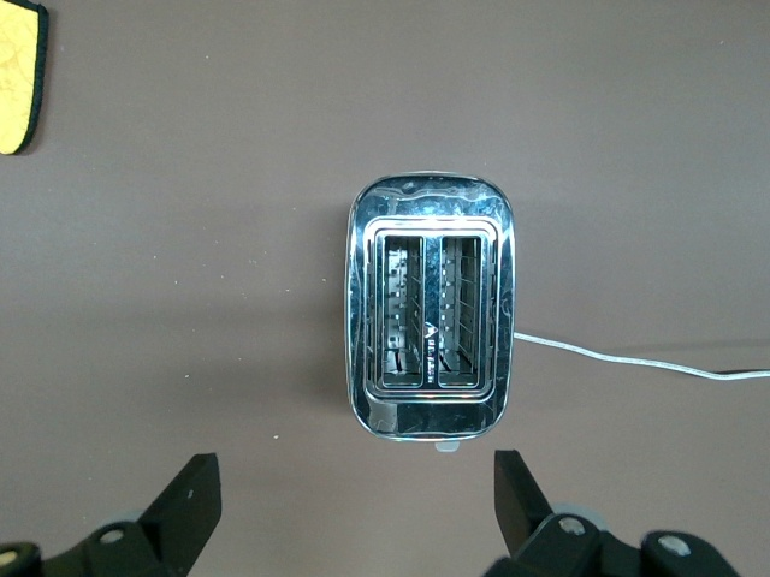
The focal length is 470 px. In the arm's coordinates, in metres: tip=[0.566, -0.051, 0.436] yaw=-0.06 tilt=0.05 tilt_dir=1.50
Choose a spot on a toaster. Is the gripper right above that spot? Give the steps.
Toaster: at (430, 307)
Going straight down, the gripper lands at: (373, 335)
Error right in the picture: about 0.053 m
Error up in the picture: about 0.026 m
Picture right, in the arm's axes = (cos(yaw), sin(yaw)) = (cos(-0.06), sin(-0.06)) = (0.998, -0.060)
Picture up, in the arm's axes = (-sin(yaw), cos(yaw)) = (0.060, 0.998)
Move = error right * picture right + error up * picture up = 0.053 * (0.998, -0.060) + 0.026 * (0.060, 0.998) = (0.054, 0.023) m
Goal = tip + move = (0.566, -0.051) + (0.054, 0.023) = (0.620, -0.028) m
Distance to move = sqrt(0.054^2 + 0.023^2) = 0.059 m
Lined up (within 0.02 m)? 0.059 >= 0.02, so no
